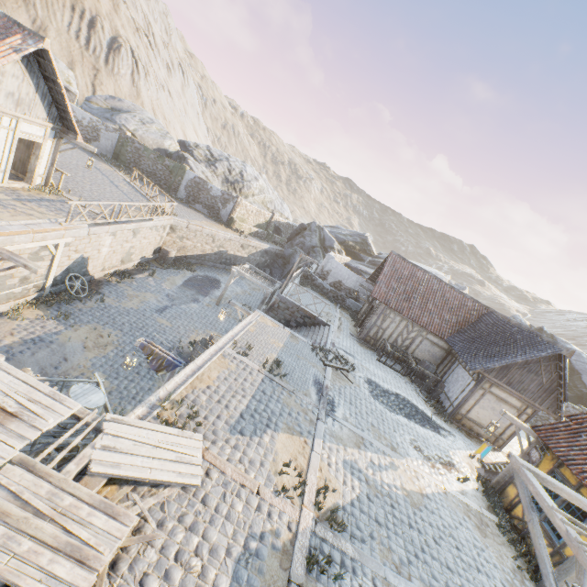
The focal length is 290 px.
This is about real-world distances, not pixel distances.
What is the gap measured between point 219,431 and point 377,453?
18.2 ft

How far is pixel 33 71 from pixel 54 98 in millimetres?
1172

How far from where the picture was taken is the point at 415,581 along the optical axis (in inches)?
251

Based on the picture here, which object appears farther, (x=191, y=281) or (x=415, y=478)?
(x=191, y=281)

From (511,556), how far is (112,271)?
21.2 metres

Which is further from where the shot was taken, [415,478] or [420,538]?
[415,478]

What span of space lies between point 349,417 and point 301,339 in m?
4.87

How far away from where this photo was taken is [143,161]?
28875mm

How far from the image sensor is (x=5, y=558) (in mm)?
3578

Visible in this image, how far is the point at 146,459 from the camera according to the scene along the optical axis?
5512mm

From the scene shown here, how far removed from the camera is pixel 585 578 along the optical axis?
522cm

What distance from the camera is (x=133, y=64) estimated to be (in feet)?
163

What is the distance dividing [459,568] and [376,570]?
9.46ft

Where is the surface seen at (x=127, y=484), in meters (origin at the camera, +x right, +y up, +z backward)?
(-2.91, -3.36, -5.15)

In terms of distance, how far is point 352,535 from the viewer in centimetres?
658

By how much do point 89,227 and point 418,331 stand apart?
18890 mm

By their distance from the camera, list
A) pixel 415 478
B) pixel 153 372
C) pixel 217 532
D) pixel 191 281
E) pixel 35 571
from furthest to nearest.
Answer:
pixel 191 281
pixel 153 372
pixel 415 478
pixel 217 532
pixel 35 571

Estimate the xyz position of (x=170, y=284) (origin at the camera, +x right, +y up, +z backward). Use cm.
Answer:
(-839, 59, -1995)

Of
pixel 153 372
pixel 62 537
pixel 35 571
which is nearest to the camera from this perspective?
pixel 35 571

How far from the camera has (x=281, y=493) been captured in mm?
6398

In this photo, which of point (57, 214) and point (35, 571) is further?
point (57, 214)

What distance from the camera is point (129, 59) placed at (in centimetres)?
4919

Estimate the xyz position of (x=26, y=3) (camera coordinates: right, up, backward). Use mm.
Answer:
(-35270, 38295, -38719)
